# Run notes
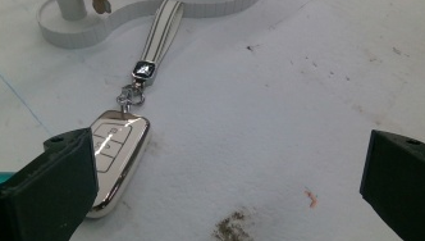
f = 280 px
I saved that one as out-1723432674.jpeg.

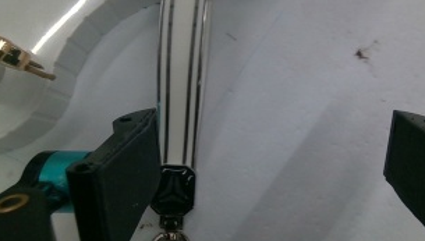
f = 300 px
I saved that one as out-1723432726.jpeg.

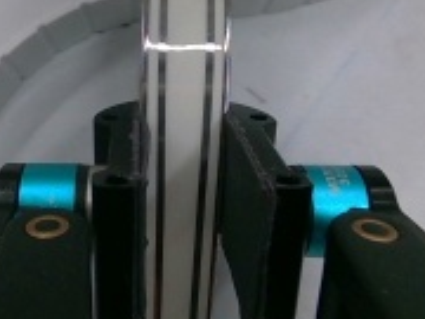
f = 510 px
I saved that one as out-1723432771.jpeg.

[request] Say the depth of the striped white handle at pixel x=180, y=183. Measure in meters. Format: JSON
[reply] {"value_m": 0.09}
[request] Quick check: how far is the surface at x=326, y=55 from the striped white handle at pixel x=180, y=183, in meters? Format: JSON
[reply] {"value_m": 0.06}
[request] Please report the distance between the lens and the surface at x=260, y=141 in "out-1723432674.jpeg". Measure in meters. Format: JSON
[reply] {"value_m": 0.20}
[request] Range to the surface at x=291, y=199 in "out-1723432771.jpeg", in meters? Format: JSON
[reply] {"value_m": 0.07}
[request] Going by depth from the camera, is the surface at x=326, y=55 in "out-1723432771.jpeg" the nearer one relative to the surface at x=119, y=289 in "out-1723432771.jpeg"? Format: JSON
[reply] {"value": false}
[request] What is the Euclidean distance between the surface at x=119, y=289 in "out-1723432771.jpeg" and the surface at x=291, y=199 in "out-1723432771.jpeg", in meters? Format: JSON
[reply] {"value_m": 0.03}
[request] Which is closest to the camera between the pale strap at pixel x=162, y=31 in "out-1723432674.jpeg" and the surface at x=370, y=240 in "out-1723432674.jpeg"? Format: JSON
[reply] {"value": "surface at x=370, y=240 in \"out-1723432674.jpeg\""}
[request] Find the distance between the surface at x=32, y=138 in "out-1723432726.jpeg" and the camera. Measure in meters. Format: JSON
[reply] {"value_m": 0.13}
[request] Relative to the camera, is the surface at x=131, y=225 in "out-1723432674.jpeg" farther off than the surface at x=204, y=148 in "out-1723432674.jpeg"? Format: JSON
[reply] {"value": false}
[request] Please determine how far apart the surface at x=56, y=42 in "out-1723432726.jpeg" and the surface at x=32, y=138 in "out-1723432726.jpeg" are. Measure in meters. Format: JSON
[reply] {"value_m": 0.04}
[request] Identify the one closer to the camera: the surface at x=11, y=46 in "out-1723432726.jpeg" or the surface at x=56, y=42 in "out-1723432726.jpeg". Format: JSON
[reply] {"value": "surface at x=11, y=46 in \"out-1723432726.jpeg\""}
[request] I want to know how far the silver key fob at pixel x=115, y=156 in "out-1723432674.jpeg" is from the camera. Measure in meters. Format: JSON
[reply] {"value_m": 0.16}
